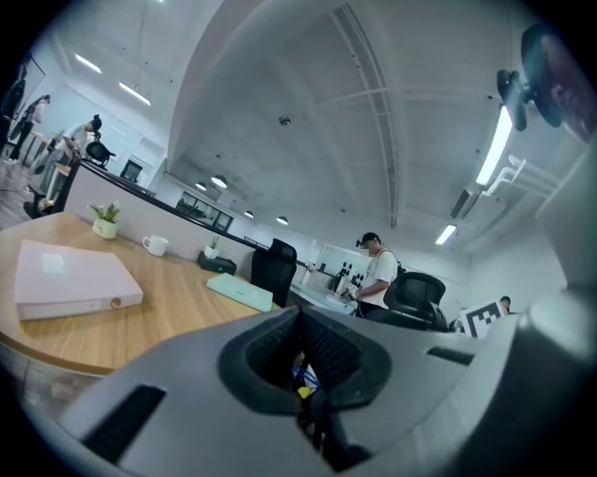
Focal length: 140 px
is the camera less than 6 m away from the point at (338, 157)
Yes.
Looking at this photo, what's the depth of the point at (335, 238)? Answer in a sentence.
The range from the camera to the point at (335, 238) is 5.45 m.
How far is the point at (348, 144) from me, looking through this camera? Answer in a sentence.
In camera coordinates, the point at (348, 144) has a depth of 2.48 m.
